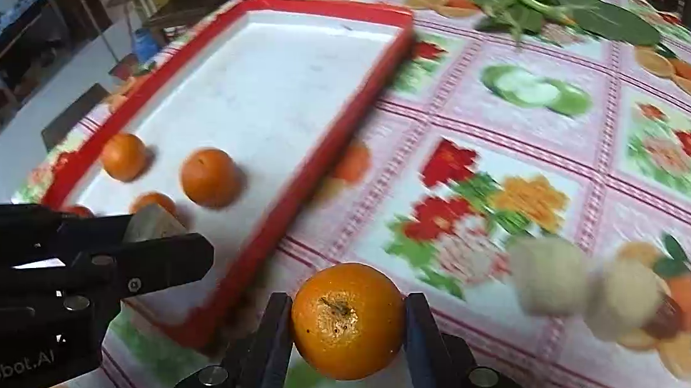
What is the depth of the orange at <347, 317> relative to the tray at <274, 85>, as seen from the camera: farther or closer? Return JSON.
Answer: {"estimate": "closer"}
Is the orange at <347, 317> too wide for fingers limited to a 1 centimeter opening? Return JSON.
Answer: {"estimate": true}
